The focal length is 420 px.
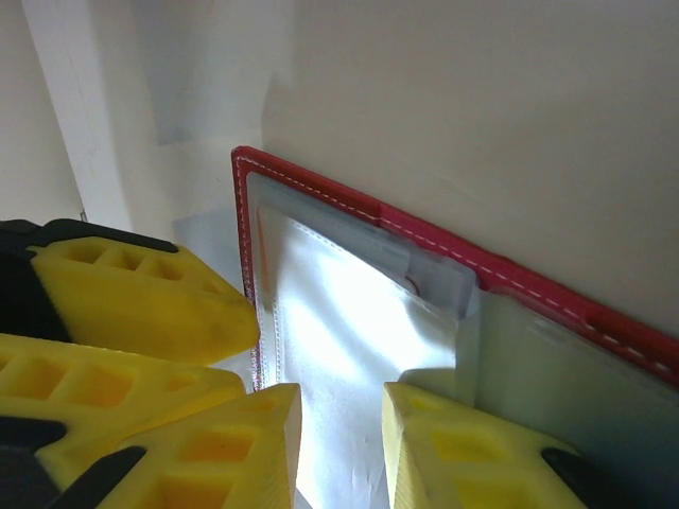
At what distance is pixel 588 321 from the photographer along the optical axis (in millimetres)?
60

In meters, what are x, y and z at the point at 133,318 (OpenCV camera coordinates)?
(-0.060, 0.019, 0.121)

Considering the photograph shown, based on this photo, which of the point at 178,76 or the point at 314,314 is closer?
the point at 314,314

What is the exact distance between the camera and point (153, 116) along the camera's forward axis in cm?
19.4

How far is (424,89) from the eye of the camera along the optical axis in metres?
0.071

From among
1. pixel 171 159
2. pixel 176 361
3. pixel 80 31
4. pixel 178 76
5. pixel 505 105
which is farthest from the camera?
pixel 80 31

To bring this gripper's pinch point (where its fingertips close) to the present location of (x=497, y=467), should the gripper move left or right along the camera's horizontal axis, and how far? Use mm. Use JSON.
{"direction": "right", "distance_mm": 21}

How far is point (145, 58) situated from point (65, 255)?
105 millimetres

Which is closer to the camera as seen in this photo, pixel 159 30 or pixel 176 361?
pixel 176 361

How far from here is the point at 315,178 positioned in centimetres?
10.3

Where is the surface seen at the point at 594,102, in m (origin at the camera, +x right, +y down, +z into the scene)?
(0.032, -0.019, 0.052)

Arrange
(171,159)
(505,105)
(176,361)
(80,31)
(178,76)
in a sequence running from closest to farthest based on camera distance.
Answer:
1. (505,105)
2. (176,361)
3. (178,76)
4. (171,159)
5. (80,31)

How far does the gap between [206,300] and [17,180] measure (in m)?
0.543

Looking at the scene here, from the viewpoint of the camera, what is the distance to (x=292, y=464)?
0.081 meters

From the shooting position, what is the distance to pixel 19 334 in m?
0.123

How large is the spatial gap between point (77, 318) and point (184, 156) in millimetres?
83

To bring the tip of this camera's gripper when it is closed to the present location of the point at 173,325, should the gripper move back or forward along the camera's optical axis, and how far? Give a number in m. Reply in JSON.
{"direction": "forward", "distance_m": 0.028}

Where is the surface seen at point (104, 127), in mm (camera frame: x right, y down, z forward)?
(-163, -89, 288)

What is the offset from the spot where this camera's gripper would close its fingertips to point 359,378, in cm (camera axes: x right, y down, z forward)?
(0.4, -0.2, 1.2)

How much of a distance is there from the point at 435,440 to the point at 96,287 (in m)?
0.099

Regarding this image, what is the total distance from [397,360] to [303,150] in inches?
2.19

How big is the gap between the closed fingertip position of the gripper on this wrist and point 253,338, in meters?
0.043

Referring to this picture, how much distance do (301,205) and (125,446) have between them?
2.52 inches

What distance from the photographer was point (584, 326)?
0.197ft

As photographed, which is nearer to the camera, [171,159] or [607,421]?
[607,421]

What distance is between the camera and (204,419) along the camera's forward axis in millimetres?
72

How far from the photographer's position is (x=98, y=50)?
241 mm
